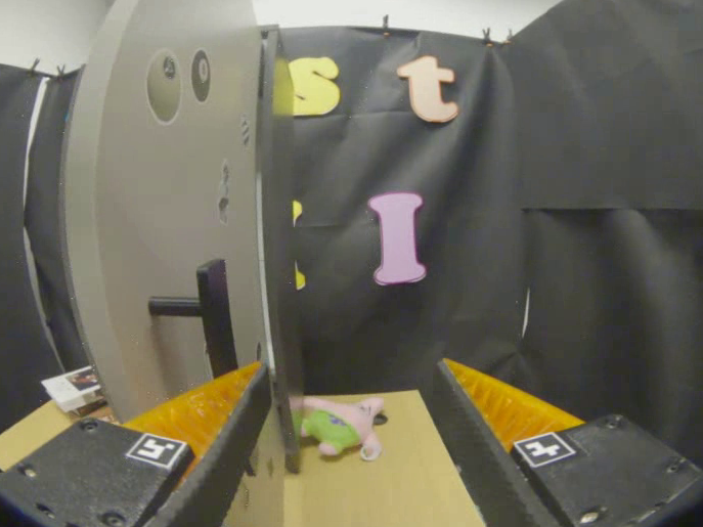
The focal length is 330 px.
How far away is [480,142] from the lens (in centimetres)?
98.1

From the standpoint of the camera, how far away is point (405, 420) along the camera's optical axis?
0.865 metres

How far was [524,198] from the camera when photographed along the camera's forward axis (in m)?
0.961

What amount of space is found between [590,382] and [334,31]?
1.561 m

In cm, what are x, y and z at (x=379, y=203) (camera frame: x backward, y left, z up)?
(-102.3, -8.8, 21.7)

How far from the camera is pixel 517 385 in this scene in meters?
1.008

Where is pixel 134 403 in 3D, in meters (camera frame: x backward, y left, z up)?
(-0.170, 0.148, -0.116)

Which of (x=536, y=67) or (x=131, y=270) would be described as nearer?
(x=131, y=270)

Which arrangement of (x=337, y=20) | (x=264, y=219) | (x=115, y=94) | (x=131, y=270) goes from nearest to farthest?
(x=115, y=94) < (x=131, y=270) < (x=264, y=219) < (x=337, y=20)

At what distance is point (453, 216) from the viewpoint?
102.7 centimetres

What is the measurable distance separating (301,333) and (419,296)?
0.416m

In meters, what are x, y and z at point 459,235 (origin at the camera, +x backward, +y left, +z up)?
(-1.030, -0.353, 0.099)

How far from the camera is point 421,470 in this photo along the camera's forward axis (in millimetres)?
599

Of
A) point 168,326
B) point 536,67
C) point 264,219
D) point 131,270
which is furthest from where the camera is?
point 536,67

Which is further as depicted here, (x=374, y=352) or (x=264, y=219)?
(x=374, y=352)

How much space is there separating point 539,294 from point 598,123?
62.7cm

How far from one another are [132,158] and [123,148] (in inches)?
0.53

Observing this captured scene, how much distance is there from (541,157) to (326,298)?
863mm

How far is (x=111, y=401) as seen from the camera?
0.165 m

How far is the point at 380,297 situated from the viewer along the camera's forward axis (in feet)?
3.506

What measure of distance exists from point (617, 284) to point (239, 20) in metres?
0.985

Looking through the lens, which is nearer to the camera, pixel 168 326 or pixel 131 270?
pixel 131 270

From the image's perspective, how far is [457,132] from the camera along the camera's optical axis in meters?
0.968
